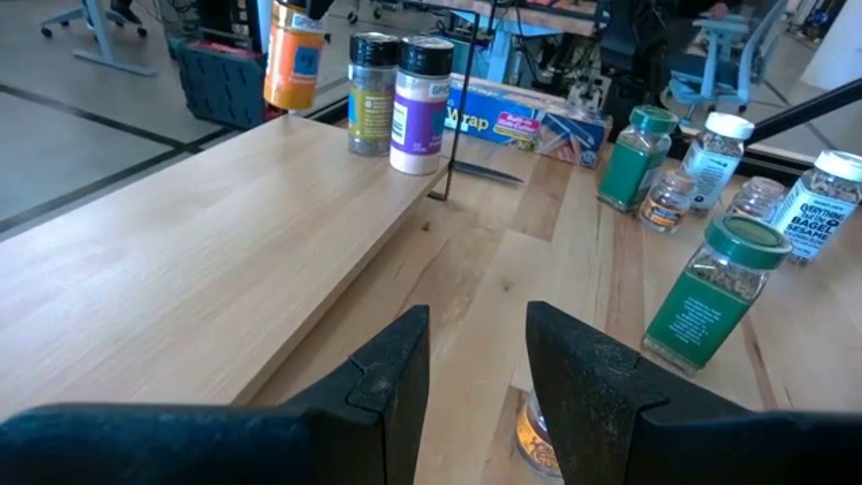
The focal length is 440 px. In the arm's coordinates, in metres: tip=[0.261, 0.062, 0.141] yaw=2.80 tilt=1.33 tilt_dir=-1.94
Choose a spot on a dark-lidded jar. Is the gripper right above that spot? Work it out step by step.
Dark-lidded jar: at (744, 249)
Where the gripper would land: below the picture
Gap right in the picture ≈ 0.176 m
Gap up in the picture ≈ 0.126 m
Picture right, in the arm's axes = (cos(yaw), sin(yaw)) = (cos(2.80), sin(2.80)) = (-0.942, 0.335)
Picture up, in the arm's axes = (-sin(yaw), cos(yaw)) = (-0.335, -0.942)
Move = gap right × picture right + gap up × picture up = 0.176 × (-0.942, 0.335) + 0.126 × (-0.335, -0.942) = (-0.208, -0.060) m
New position = tip + move = (0.261, 0.062) + (-0.208, -0.060) = (0.053, 0.002) m
Distance to move = √((-0.208)² + (-0.060)²) = 0.216 m
Lined up (within 0.02 m)? 0.216 ≥ 0.02, so no
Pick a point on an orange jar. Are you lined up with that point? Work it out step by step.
Orange jar: at (294, 31)
Where the gripper would land: below the picture
Gap right in the picture ≈ -0.131 m
Gap up in the picture ≈ 0.330 m
Picture right, in the arm's axes = (cos(yaw), sin(yaw)) = (cos(2.80), sin(2.80)) = (-0.942, 0.335)
Picture up, in the arm's axes = (-sin(yaw), cos(yaw)) = (-0.335, -0.942)
Move = gap right × picture right + gap up × picture up = -0.131 × (-0.942, 0.335) + 0.330 × (-0.335, -0.942) = (0.013, -0.355) m
New position = tip + move = (0.261, 0.062) + (0.013, -0.355) = (0.274, -0.293) m
Distance to move = √(0.013² + (-0.355)²) = 0.355 m
Lined up (within 0.02 m)? 0.355 ≥ 0.02, so no
